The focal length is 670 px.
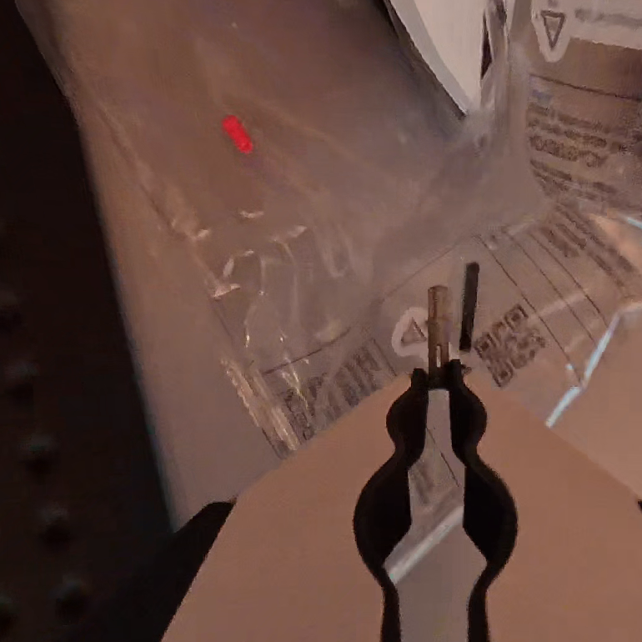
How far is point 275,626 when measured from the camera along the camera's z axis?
73mm

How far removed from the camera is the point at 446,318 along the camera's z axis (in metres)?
0.143

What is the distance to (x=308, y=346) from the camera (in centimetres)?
22.2

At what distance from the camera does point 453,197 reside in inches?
6.88

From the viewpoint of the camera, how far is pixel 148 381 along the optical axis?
0.755ft

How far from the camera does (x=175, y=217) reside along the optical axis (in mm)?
237

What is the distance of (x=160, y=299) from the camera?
23.4 centimetres

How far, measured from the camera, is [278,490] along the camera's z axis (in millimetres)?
96
